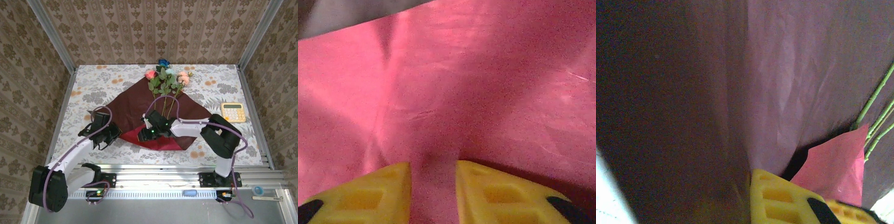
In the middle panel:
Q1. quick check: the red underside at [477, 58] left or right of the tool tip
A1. The red underside at [477, 58]? right.

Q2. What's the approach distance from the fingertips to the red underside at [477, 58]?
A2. Estimated 8 mm.

